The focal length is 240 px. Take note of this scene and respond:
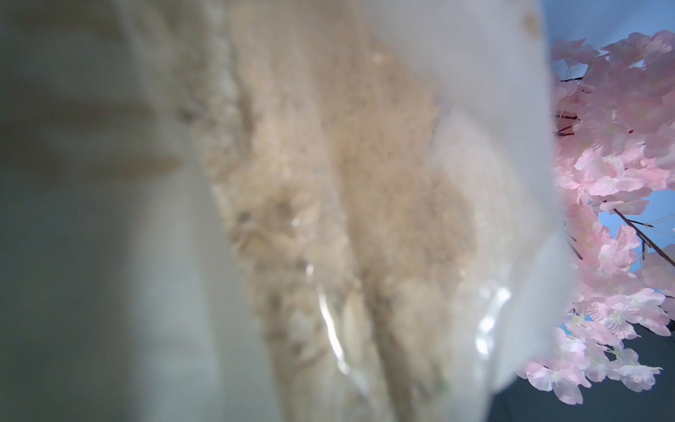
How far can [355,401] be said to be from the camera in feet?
0.188

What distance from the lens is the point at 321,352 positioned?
7.6 centimetres

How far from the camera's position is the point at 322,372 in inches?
3.00

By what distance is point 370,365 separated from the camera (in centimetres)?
9.1

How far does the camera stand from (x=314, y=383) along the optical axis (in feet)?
0.252

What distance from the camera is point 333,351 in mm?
75

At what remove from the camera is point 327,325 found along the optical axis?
0.263 ft

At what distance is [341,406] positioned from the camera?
2.22 inches
